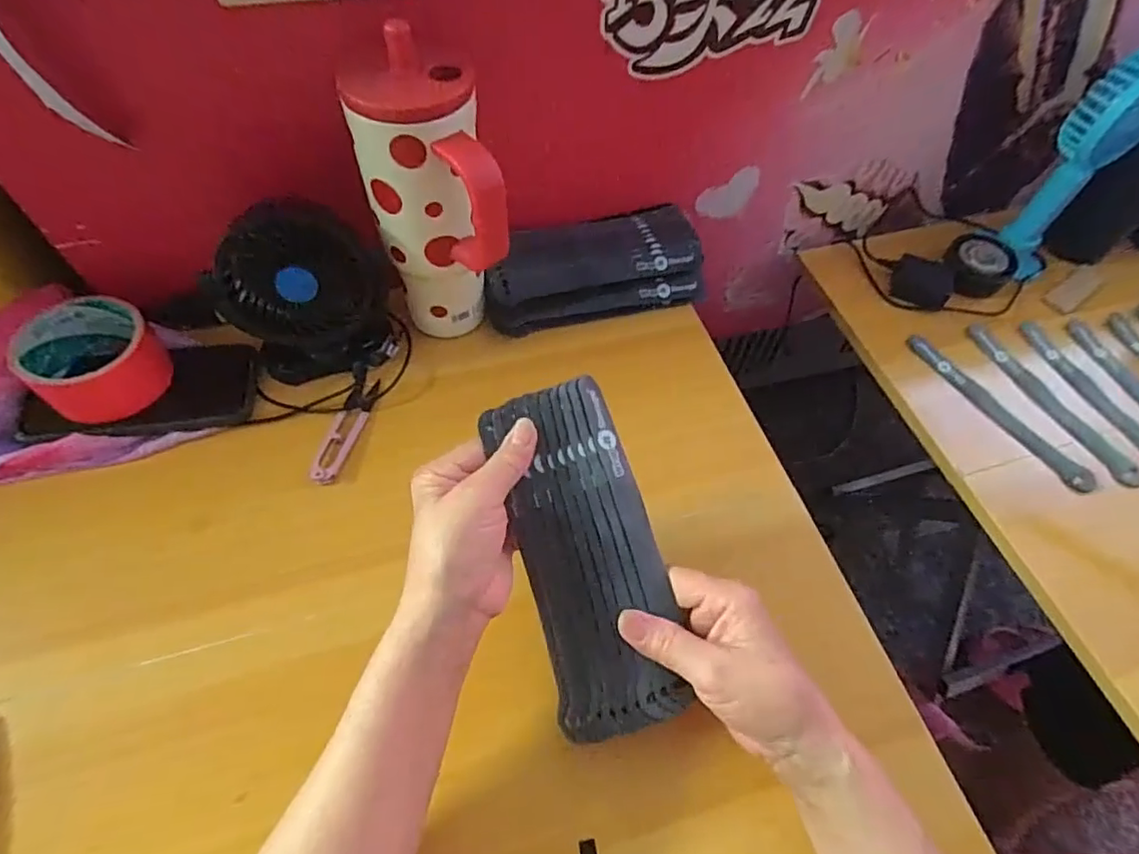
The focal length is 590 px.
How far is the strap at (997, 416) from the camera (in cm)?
55.7
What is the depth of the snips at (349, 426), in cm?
47.0
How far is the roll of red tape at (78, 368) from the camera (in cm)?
44.4
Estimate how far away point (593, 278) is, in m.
0.514
